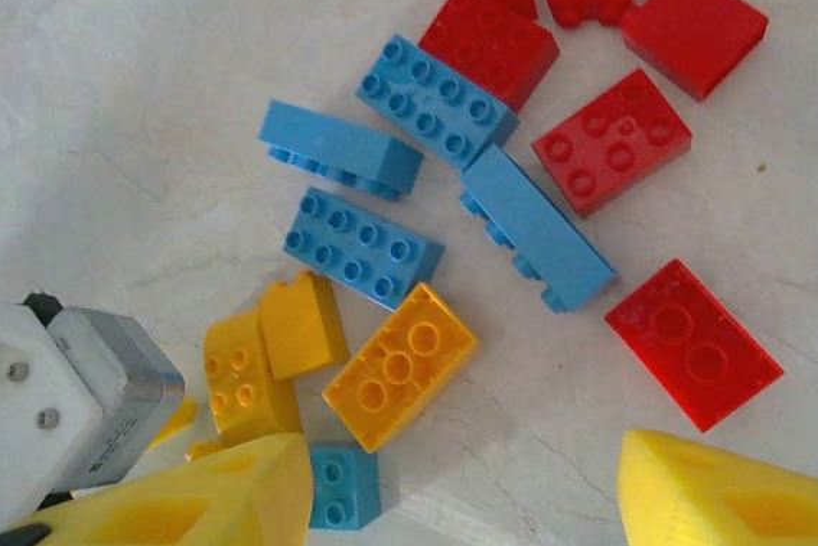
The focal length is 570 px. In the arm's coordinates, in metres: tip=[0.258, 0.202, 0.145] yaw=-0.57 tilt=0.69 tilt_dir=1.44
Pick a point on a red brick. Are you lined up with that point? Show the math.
Red brick: at (693, 343)
Going straight down, the gripper lands at: (578, 388)
Error right in the picture ~ 0.041 m
Error up in the picture ~ 0.018 m
Picture right, in the arm's axes = (cos(yaw), sin(yaw)) = (cos(-0.57), sin(-0.57)) = (0.842, -0.540)
Picture up, in the arm's axes = (-sin(yaw), cos(yaw)) = (0.540, 0.842)
Move = error right * picture right + error up * picture up = 0.041 * (0.842, -0.540) + 0.018 * (0.540, 0.842) = (0.044, -0.007) m
Target = tip + move = (0.258, 0.202) + (0.044, -0.007) = (0.302, 0.195) m
Length of the move = sqrt(0.044**2 + (-0.007)**2) = 0.045 m
Lined up (within 0.02 m)? 0.045 >= 0.02, so no
